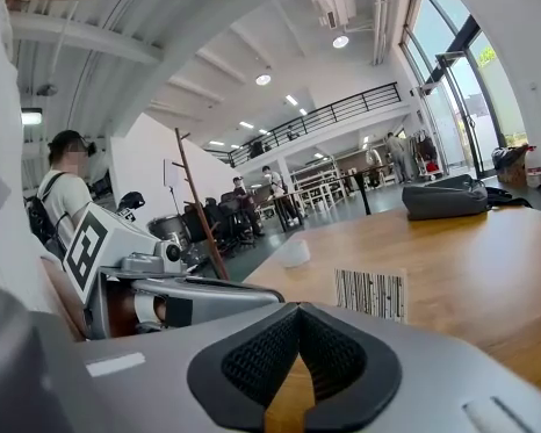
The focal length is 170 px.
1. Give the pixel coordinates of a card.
x=369, y=293
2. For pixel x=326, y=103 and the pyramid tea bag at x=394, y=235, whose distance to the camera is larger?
Not visible
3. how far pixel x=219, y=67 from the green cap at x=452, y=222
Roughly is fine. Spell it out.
Not in view
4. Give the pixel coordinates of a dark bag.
x=447, y=197
